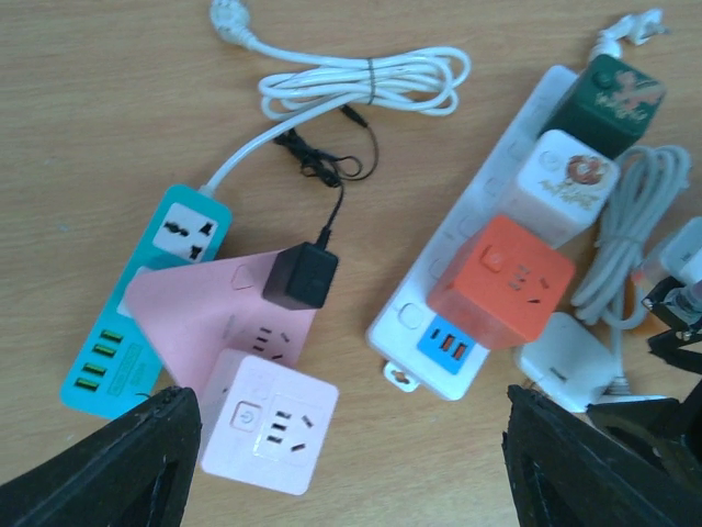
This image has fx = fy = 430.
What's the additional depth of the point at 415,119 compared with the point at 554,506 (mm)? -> Approximately 307 mm.
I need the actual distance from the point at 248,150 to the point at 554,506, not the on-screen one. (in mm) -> Approximately 311 mm.
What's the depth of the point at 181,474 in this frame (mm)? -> Approximately 86 mm.
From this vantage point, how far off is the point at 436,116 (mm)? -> Approximately 387 mm.
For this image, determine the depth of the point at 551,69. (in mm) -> Approximately 380 mm.
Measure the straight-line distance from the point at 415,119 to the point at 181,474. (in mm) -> Approximately 356 mm.
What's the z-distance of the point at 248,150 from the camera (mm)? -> Approximately 336 mm.
